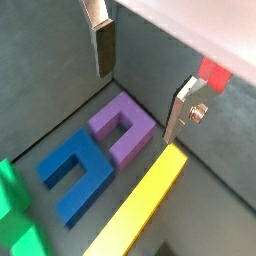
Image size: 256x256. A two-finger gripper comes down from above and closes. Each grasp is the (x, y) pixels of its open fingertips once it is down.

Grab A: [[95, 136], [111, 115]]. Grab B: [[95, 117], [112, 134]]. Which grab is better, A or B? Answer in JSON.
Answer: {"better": "B", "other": "too_narrow"}

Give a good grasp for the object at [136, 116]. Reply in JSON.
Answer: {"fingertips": [[121, 130], [148, 155]]}

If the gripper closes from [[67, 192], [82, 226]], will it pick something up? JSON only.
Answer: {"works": true}

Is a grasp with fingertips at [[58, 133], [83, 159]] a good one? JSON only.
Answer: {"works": false, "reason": "finger_hits_object"}

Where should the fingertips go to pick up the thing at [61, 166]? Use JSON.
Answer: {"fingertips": [[78, 174], [102, 150]]}

